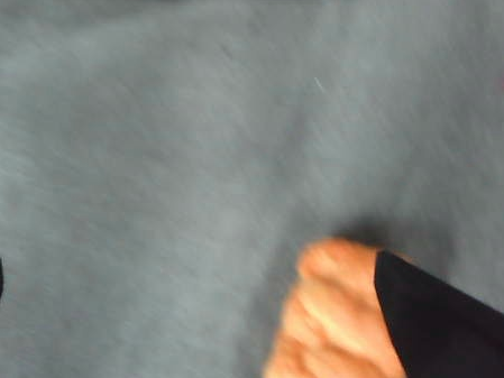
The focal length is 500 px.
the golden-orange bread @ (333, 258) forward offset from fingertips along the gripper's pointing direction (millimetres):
93
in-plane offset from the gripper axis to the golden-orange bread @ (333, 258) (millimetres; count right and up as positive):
(66, -59)
